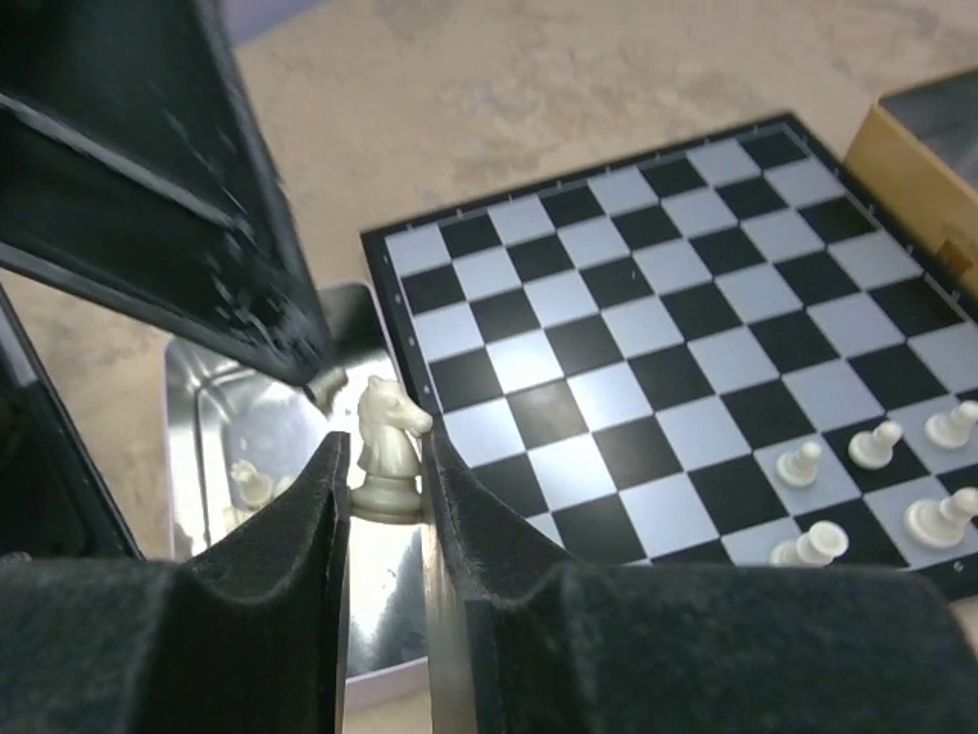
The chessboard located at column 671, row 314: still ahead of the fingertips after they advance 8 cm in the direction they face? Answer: Yes.
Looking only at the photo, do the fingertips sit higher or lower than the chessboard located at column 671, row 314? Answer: In the photo, the fingertips appear lower than the chessboard located at column 671, row 314.
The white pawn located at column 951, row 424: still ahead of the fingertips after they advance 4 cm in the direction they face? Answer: Yes.
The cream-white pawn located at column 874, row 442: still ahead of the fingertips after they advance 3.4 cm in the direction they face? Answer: Yes.
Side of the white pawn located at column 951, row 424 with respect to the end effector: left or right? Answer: Aligning the TCP with the white pawn located at column 951, row 424 requires a shift to the right.
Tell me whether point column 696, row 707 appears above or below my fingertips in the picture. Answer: In the picture, point column 696, row 707 is below the fingertips.
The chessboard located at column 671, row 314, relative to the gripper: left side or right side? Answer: With respect to the fingers, the chessboard located at column 671, row 314 is located on the right.
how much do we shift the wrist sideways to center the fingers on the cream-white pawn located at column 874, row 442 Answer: The lateral offset of the cream-white pawn located at column 874, row 442 from the gripper fingertips is 20.4 cm to the right.
